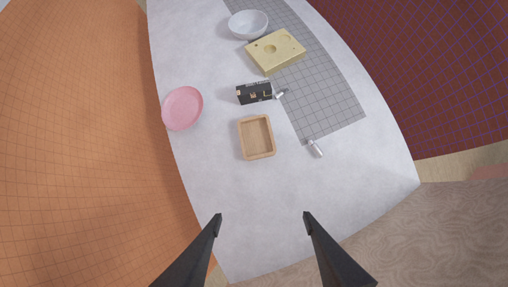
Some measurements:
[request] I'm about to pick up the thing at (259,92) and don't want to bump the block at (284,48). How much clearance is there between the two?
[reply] approx. 4.0 centimeters
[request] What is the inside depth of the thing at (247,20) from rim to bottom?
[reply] approx. 4.7 centimeters
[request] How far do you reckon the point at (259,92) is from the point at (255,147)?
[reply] approx. 13.4 centimeters
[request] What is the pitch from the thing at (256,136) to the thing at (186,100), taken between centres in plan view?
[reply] approx. 22.8 centimeters
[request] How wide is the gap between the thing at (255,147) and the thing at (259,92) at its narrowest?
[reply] approx. 4.5 centimeters
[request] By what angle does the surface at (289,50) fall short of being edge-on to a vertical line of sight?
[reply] approx. 90°
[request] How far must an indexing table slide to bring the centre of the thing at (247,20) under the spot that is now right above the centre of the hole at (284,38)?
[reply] approx. 12.9 centimeters
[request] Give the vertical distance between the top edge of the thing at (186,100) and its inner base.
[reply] approx. 1.6 centimeters
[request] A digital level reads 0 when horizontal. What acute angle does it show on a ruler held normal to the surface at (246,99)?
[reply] approx. 0°
